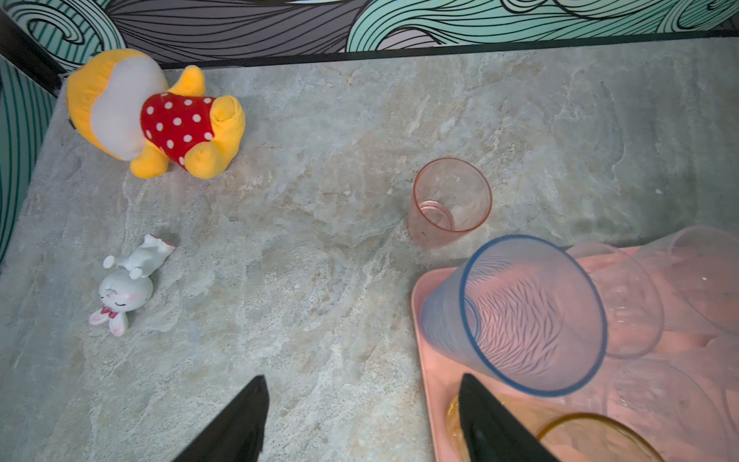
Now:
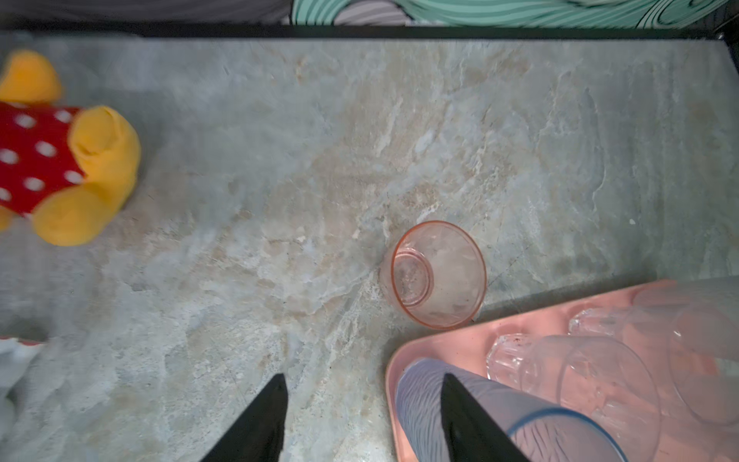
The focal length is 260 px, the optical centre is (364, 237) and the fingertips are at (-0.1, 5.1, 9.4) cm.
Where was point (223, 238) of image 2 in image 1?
[291, 190]
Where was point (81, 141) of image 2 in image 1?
[215, 113]
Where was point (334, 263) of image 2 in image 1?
[372, 211]
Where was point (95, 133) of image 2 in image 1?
[224, 109]
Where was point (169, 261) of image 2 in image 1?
[254, 203]
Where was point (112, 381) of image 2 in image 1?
[211, 279]
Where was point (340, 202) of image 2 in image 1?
[377, 168]
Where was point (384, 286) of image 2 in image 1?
[411, 231]
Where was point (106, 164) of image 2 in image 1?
[227, 129]
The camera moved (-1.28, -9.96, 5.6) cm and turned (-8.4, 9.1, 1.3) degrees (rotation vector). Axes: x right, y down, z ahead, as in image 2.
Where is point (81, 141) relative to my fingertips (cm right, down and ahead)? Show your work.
Same point in image 1: (215, 113)
Lens distortion: small, but non-square pixels can throw off triangulation
Depth ≈ 18.0 cm
Right of the camera ≈ -19.6 cm
Down from the camera ≈ -6.2 cm
Offset = (right, down, depth) − fingertips = (-19.6, -6.2, 18.0) − (-0.1, 5.1, 9.4) = (-19.5, -11.3, 8.6) cm
Would the fingertips close on that exact spot? no
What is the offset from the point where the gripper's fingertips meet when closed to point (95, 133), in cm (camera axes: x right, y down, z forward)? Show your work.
Same point in image 1: (224, 109)
Lens distortion: small, but non-square pixels can throw off triangulation
Depth ≈ 18.2 cm
Right of the camera ≈ -18.9 cm
Down from the camera ≈ -6.8 cm
Offset = (right, down, depth) − fingertips = (-18.9, -6.8, 18.2) − (-0.1, 5.1, 9.4) = (-18.8, -11.9, 8.8) cm
Would the fingertips close on that exact spot? no
